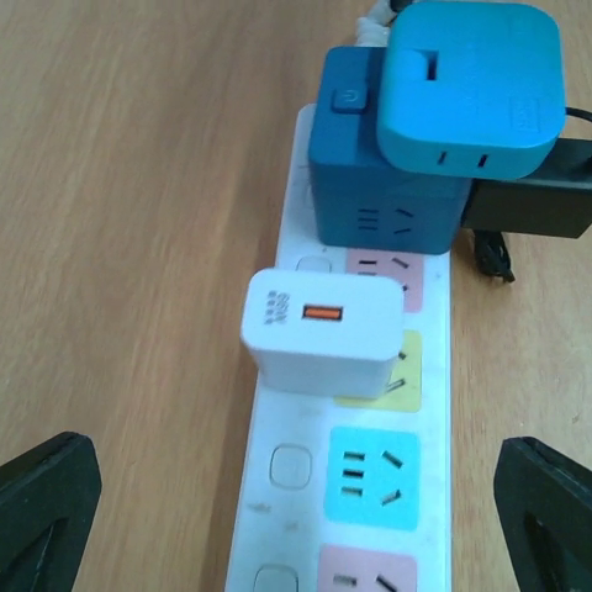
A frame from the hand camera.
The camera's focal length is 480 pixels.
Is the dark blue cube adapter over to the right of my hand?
yes
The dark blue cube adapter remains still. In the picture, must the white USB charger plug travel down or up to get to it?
up
